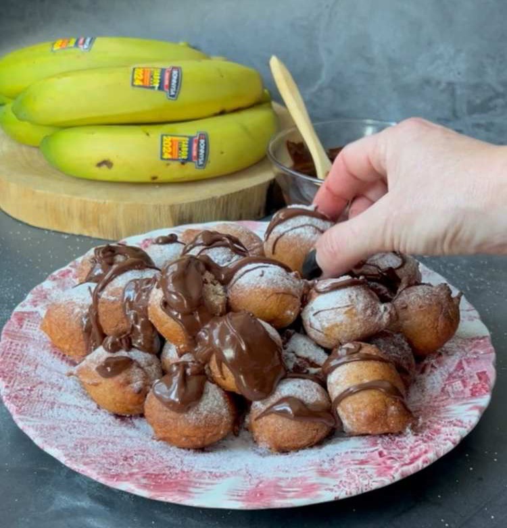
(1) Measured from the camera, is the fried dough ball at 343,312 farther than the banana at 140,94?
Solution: nope
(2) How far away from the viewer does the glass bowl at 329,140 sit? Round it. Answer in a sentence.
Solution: The glass bowl at 329,140 sits 84cm from the camera.
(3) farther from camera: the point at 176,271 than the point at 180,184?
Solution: nope
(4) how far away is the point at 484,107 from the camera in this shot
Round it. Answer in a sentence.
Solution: The picture puts the point at 484,107 at a depth of 89cm.
